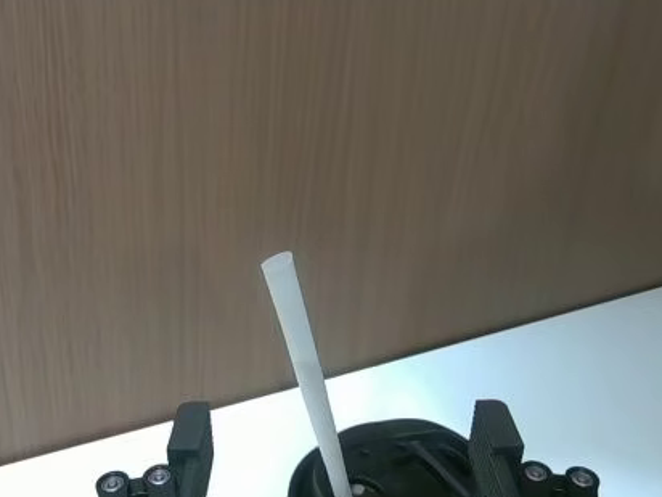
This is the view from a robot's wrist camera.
I need to know if point (328,29) is closer than 510 mm to the camera. True or false?
true

i need the depth for point (653,383)
[mm]
About 552 mm.

what is distance between point (113,160) and point (653,383)
[mm]
481 mm

